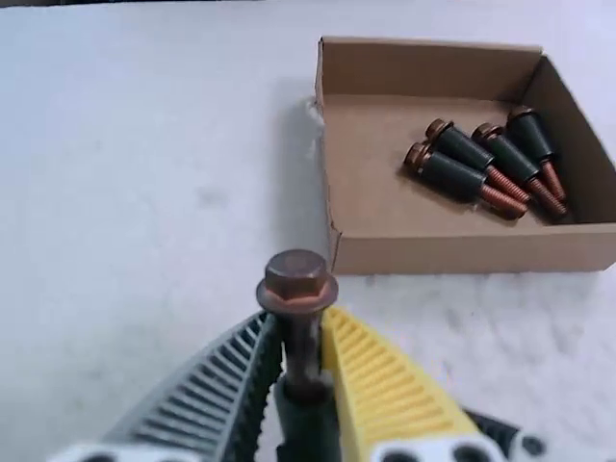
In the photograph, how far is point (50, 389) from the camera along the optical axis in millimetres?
198

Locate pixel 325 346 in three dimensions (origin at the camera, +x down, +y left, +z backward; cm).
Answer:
(2.9, -0.4, -11.2)

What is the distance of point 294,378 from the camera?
0.387 ft

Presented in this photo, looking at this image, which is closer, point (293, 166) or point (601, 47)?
point (293, 166)

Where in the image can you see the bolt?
[299,328]

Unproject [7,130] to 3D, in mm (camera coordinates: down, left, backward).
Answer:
(-69, 204, -294)

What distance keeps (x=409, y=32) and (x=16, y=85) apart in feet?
1.01

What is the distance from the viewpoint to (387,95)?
308 millimetres

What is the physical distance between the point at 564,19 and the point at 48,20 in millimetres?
446

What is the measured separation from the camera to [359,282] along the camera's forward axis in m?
0.23

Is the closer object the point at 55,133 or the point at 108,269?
the point at 108,269

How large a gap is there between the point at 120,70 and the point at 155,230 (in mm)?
157

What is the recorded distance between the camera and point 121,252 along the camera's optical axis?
0.24 m

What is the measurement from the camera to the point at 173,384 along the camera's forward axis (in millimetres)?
97

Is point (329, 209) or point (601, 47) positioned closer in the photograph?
point (329, 209)

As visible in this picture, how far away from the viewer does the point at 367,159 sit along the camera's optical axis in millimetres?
280

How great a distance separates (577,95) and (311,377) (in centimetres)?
31.5

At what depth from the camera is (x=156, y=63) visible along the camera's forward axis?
338mm
